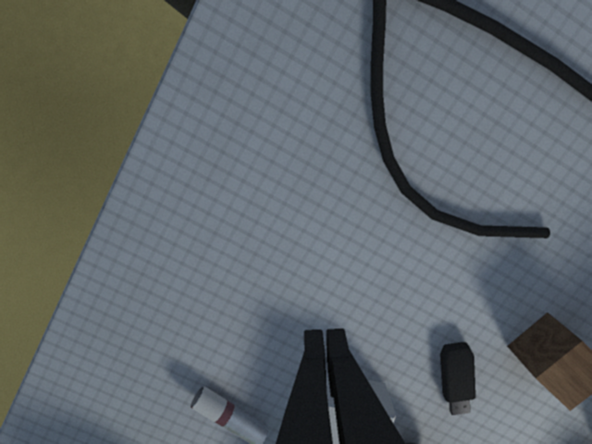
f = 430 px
From the lens, the USB stick at column 458, row 376 is about 0.259 m away.
The distance between the lens and the block at column 556, row 360 is 0.232 m.
Between the spot at column 228, row 117 and the battery at column 229, row 416, the object deeper in the scene is the battery at column 229, row 416.
In this image, the depth of the spot at column 267, row 391 is roughly 0.271 m.
Between the battery at column 229, row 416 and the block at column 556, row 360, the distance is 0.190 m.
The estimated distance from the USB stick at column 458, row 376 to the spot at column 228, row 117 is 0.204 m.
